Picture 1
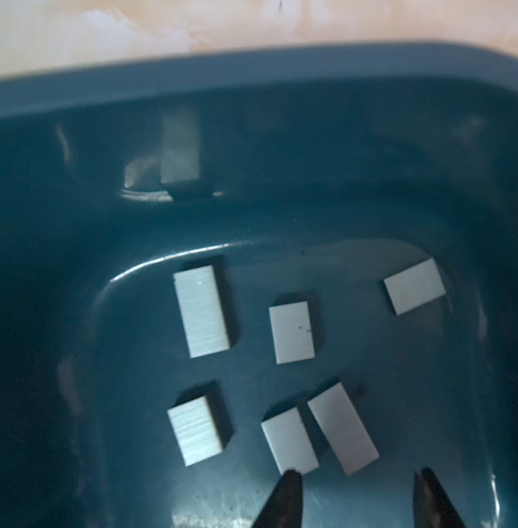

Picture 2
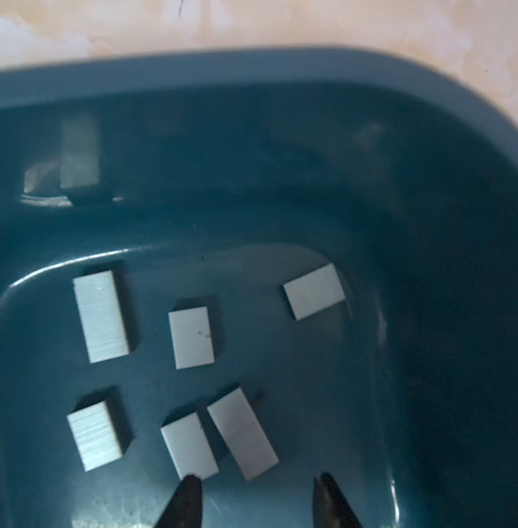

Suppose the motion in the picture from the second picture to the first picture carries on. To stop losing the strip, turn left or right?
right
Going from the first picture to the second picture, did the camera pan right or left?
right
